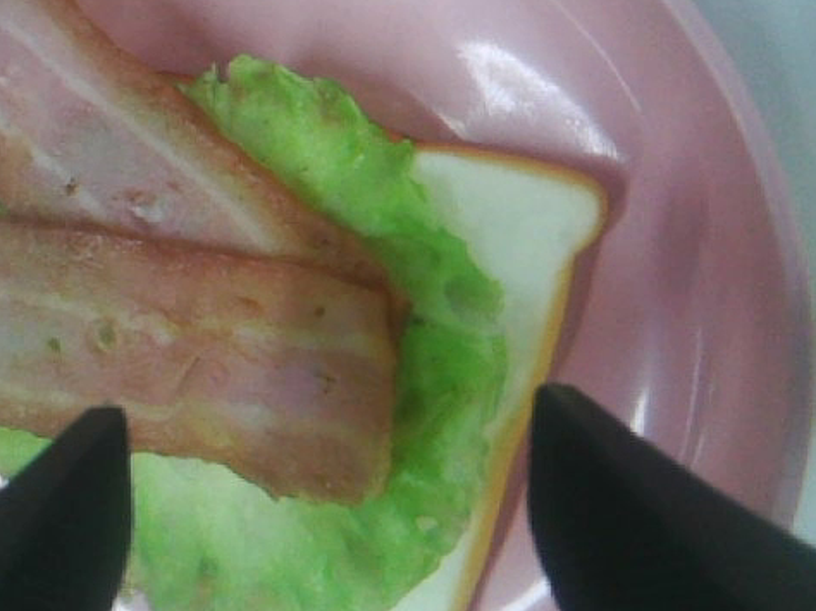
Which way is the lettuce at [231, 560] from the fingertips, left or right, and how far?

Maybe 1.6 centimetres to the left.

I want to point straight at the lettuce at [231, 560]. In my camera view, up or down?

Go down.

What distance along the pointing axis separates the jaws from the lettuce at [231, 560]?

About 4.0 centimetres.

